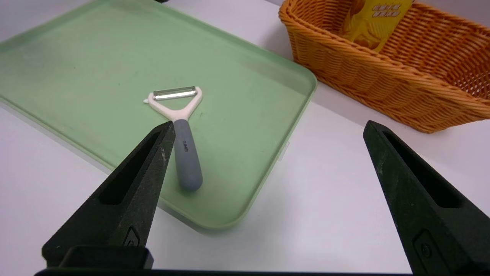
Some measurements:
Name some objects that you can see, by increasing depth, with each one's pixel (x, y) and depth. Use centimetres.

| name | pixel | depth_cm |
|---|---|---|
| yellow snack bag | [369, 24] | 31.7 |
| green tray | [85, 75] | 31.9 |
| orange wicker basket | [432, 74] | 39.7 |

